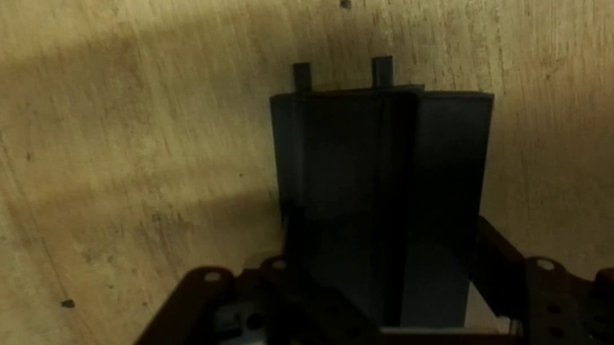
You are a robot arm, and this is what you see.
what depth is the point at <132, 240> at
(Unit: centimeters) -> about 20 centimeters
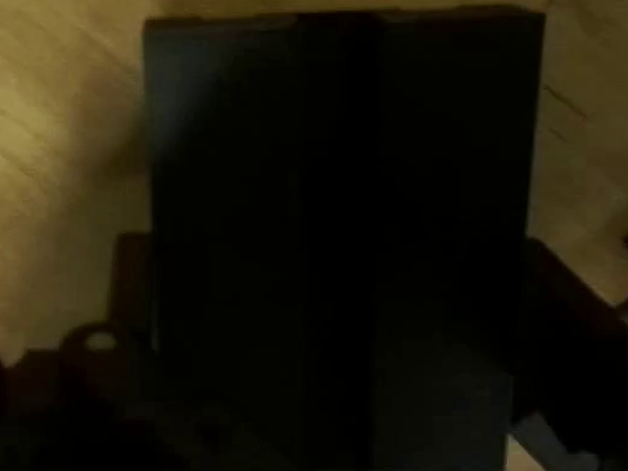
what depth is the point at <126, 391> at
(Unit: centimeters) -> about 11 centimeters
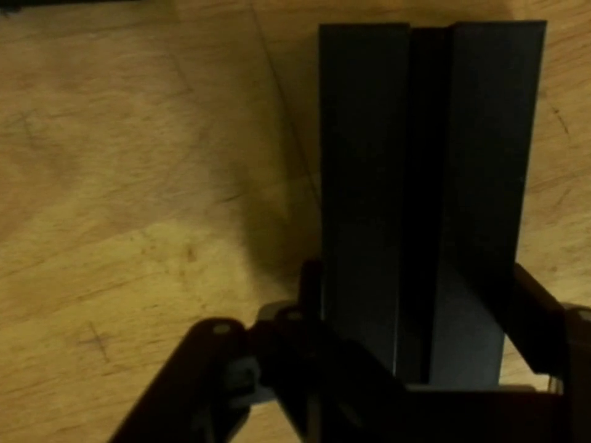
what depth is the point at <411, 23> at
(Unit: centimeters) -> about 14 centimeters
